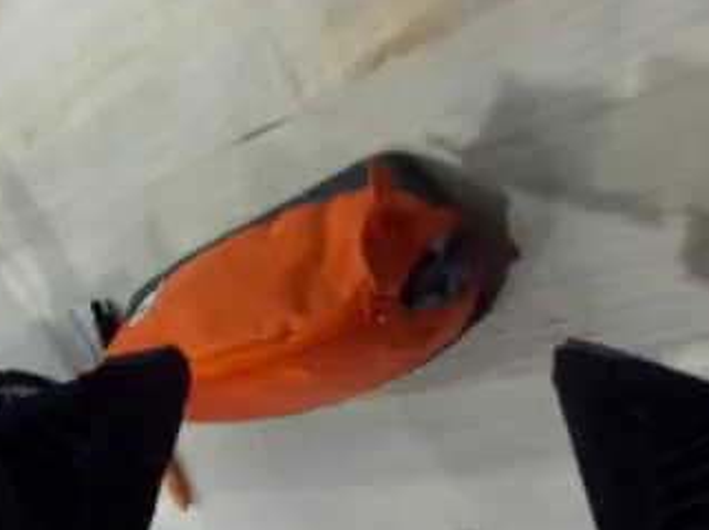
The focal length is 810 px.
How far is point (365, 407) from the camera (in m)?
0.388
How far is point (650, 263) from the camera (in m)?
0.279
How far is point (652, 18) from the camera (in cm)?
24.8
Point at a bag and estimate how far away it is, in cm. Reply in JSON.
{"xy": [319, 303], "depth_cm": 27.0}
